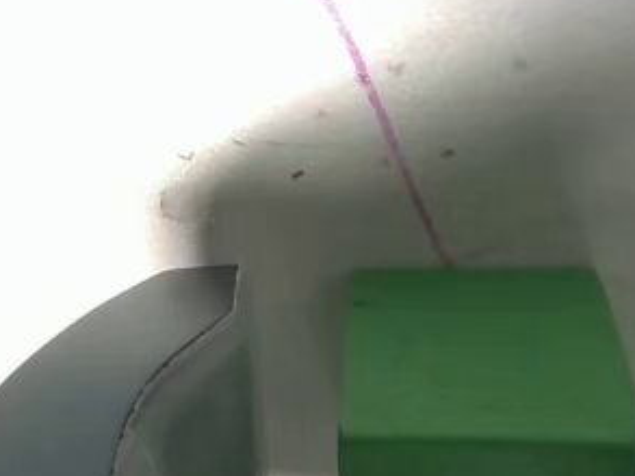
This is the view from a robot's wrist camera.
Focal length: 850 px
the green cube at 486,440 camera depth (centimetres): 11.0
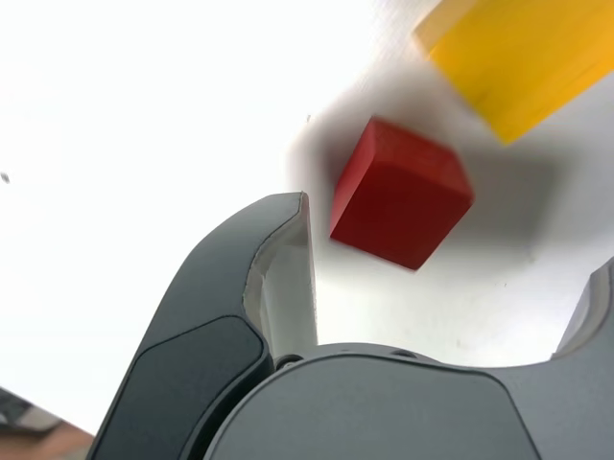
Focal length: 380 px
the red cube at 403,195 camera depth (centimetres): 13.2
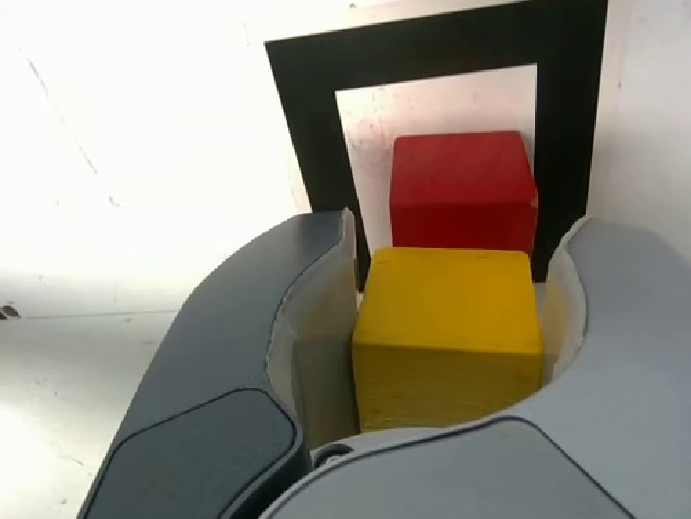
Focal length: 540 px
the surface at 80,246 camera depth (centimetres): 22.8
